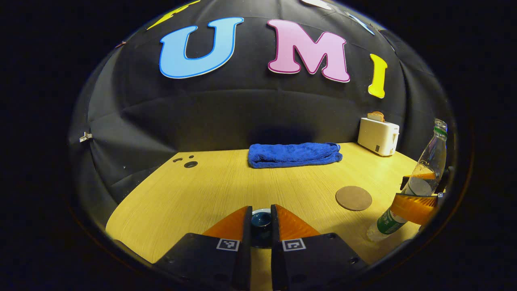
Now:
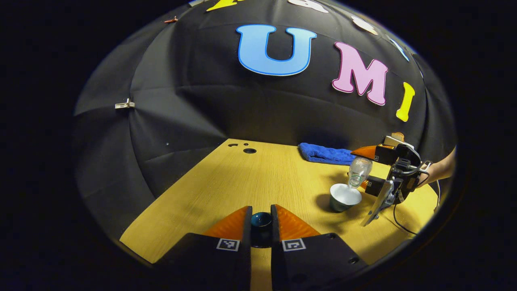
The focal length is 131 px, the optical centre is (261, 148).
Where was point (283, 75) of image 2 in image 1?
[206, 72]
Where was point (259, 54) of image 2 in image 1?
[178, 58]
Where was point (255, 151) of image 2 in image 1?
[196, 164]
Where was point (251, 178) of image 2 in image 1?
[176, 198]
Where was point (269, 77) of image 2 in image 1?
[192, 79]
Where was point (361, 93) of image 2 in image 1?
[313, 71]
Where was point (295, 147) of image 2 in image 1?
[246, 150]
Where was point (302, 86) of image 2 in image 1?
[230, 79]
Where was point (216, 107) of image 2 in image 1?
[154, 123]
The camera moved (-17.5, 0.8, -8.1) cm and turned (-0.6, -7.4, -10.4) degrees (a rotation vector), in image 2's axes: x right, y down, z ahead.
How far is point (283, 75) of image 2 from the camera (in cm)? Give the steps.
Match in image 1: (206, 72)
Lens distortion: too large to triangulate
Depth ~ 43.8 cm
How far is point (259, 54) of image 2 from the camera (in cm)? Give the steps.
Match in image 1: (178, 58)
Lens distortion: too large to triangulate
Depth ~ 38.7 cm
